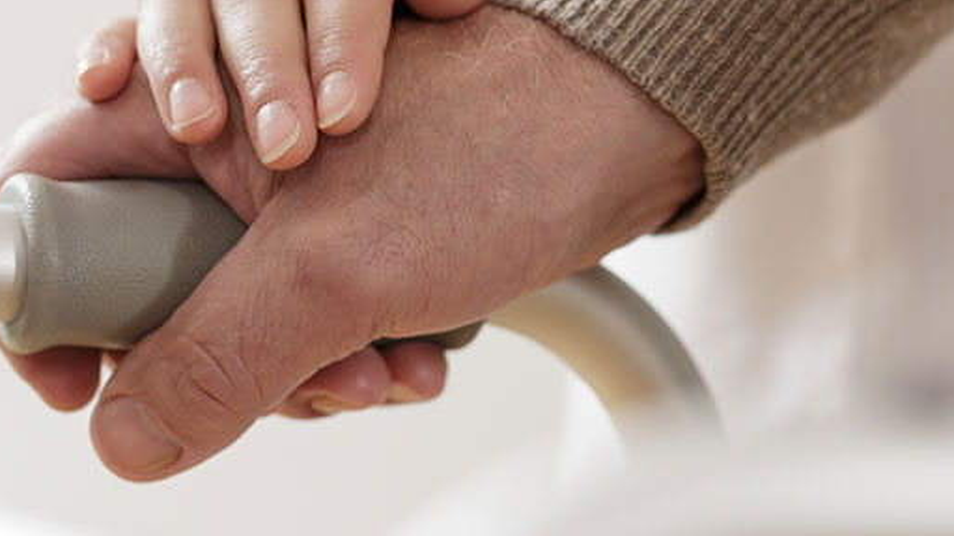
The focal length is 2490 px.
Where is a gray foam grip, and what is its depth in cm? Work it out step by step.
Location: (116, 260)
Edge pixels: (27, 256), (475, 327)
Span in the image = √((475 − 27)² + (327 − 256)²) = 454 px
Actual span ≈ 11.8 cm
Depth = focal length × actual span ÷ span in the image = 2490 × 11.8 ÷ 454 = 64.7 cm
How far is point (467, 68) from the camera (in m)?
0.695
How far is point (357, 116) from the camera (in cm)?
66.6
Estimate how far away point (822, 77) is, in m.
0.754
